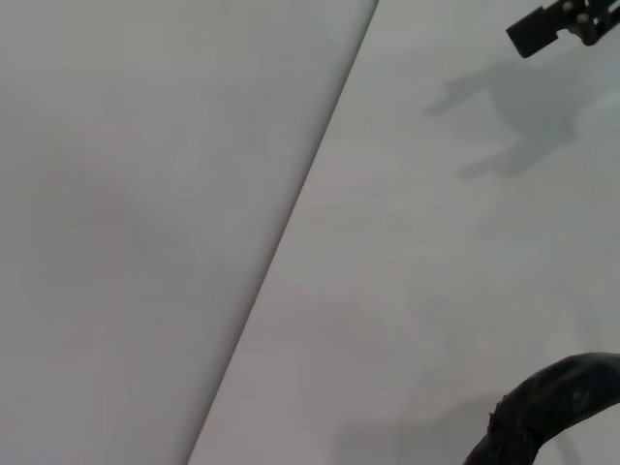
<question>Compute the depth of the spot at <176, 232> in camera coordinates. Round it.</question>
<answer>38 centimeters</answer>
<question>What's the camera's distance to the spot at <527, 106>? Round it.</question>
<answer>43 centimeters</answer>
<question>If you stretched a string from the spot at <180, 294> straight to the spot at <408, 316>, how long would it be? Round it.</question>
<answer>15 centimeters</answer>
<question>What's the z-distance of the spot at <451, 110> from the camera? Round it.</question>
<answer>46 centimeters</answer>
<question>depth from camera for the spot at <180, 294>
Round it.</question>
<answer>39 centimeters</answer>
